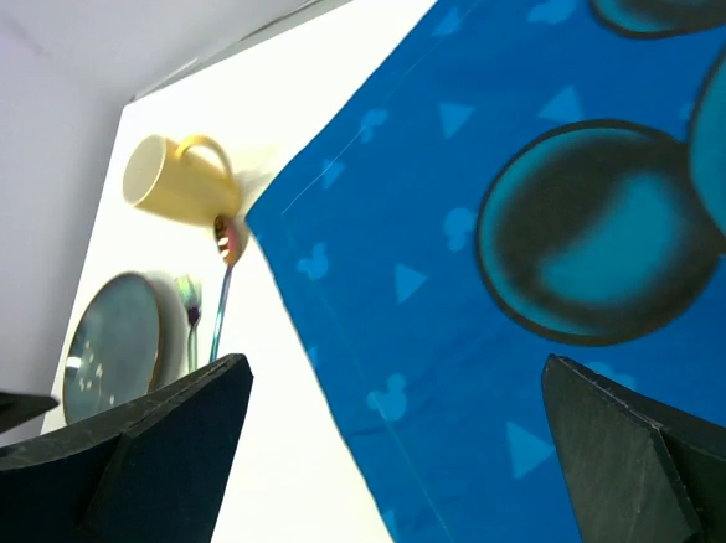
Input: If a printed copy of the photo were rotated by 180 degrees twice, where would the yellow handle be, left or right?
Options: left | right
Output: left
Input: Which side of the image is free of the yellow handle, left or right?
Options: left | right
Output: right
